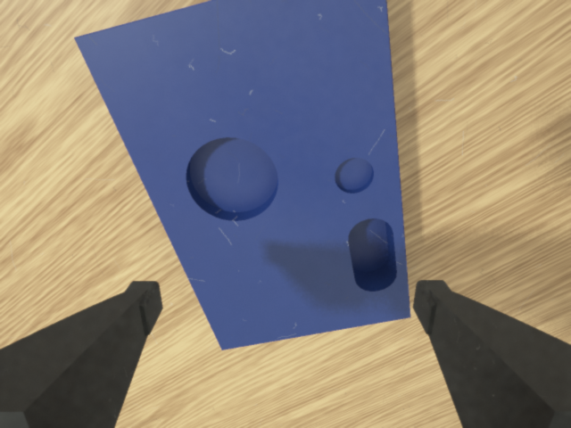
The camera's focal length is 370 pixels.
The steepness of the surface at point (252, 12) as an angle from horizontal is 0 deg.
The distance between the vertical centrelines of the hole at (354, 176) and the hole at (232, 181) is 6.0 centimetres.
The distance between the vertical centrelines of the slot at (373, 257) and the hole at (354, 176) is 5.2 centimetres.
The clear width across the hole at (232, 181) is 4.5 centimetres.
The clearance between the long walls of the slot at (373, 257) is 2.4 centimetres.
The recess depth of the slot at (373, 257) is 1.8 centimetres.
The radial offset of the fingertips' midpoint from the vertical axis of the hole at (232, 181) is 3.1 centimetres.
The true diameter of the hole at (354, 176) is 1.9 centimetres.
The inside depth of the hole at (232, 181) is 0.9 centimetres.
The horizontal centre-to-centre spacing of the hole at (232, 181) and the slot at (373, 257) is 8.8 centimetres.
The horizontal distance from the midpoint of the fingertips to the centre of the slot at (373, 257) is 5.7 centimetres.
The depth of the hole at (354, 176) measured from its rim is 0.4 centimetres.
